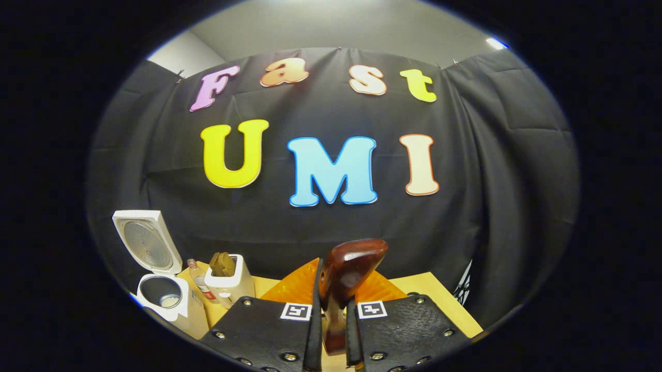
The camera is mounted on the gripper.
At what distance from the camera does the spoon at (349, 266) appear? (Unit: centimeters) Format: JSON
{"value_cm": 6.8}
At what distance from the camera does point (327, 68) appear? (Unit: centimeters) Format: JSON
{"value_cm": 62.5}
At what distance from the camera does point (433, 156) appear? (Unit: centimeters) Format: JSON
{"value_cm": 67.6}
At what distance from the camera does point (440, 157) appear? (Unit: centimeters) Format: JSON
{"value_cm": 67.8}
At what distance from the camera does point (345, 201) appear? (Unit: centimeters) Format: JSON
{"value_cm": 65.9}
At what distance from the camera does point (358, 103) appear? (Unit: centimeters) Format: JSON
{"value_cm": 64.7}
